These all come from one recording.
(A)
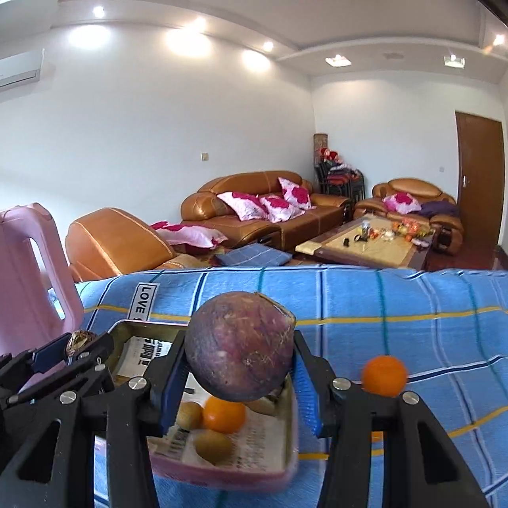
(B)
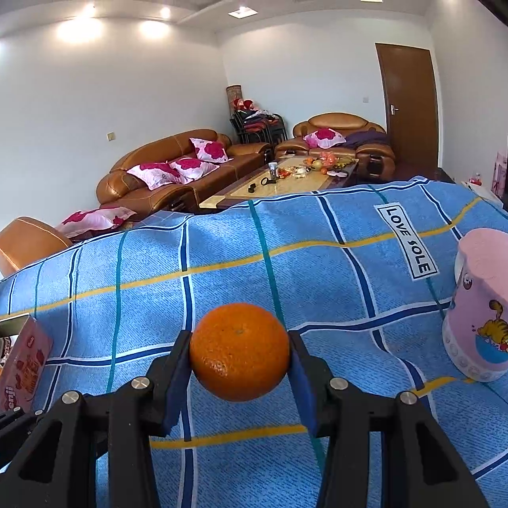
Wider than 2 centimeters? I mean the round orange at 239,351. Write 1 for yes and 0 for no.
1

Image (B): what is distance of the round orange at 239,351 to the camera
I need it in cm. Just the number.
9.4

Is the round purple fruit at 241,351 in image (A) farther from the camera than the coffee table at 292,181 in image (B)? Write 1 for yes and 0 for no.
0

